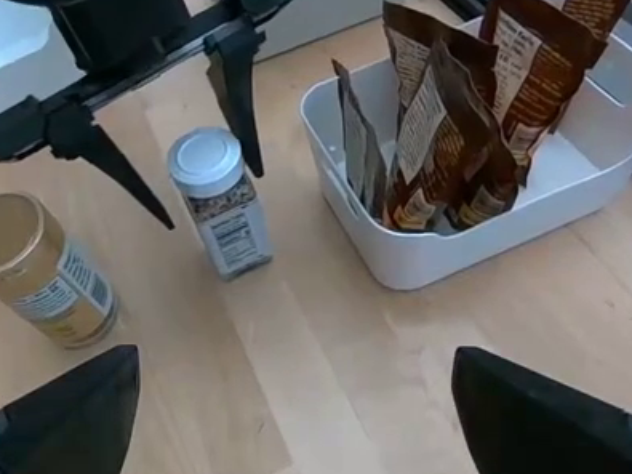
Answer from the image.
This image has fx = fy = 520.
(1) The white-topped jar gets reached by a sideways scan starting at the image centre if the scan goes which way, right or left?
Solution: Left.
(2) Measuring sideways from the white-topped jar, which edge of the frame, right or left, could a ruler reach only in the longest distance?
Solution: Right.
